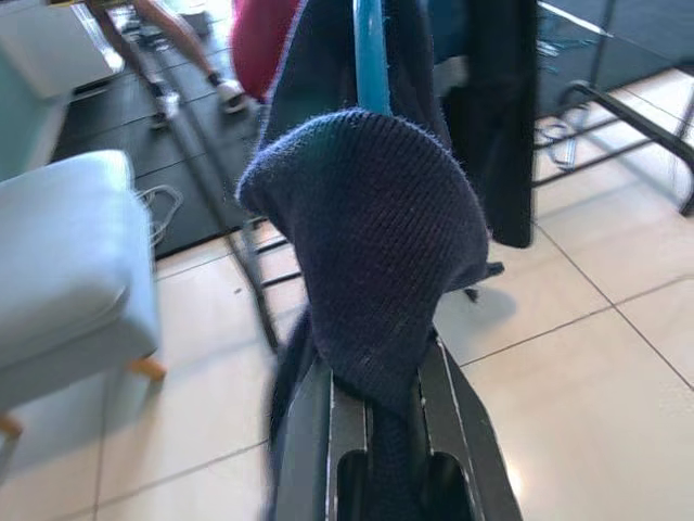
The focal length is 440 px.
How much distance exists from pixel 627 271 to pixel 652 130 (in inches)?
13.08

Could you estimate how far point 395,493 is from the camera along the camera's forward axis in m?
0.074

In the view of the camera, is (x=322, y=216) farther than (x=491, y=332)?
No

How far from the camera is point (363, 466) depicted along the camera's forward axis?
0.067m

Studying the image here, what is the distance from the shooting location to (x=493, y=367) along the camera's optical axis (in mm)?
860

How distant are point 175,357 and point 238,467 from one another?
0.998ft

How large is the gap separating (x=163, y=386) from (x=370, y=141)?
101.8cm

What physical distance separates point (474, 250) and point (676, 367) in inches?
37.61

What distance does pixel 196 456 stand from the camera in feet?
2.778

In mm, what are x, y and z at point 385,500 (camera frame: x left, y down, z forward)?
(-6, 42, 75)

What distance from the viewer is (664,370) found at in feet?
2.650

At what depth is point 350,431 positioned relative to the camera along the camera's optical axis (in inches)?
2.69

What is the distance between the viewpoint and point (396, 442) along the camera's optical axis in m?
0.074

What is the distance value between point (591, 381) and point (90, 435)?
3.292ft

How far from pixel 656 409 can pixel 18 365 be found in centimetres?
112.6

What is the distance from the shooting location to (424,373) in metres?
0.074

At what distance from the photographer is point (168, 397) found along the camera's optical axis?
3.063 ft

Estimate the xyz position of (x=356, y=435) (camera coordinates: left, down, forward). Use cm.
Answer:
(-0.1, 2.7, 6.8)

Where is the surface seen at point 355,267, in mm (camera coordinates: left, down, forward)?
(-1, 2, 73)

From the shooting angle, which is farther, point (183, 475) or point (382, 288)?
point (183, 475)
